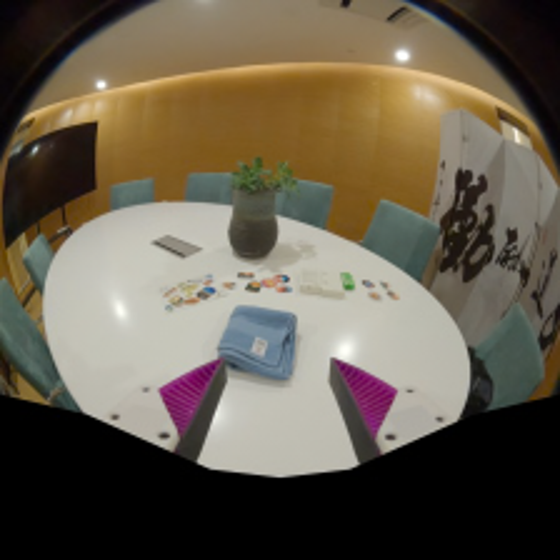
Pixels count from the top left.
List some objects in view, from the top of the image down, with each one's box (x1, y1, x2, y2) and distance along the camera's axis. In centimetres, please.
- green potted plant: [228, 158, 298, 258]; 79.5 cm
- teal chair: [185, 172, 232, 205]; 181.3 cm
- teal chair: [110, 178, 155, 210]; 165.3 cm
- teal chair: [275, 180, 332, 230]; 163.6 cm
- dark gray vase: [228, 190, 278, 258]; 79.5 cm
- teal chair: [360, 200, 440, 282]; 121.4 cm
- folded blue towel: [218, 305, 298, 380]; 48.4 cm

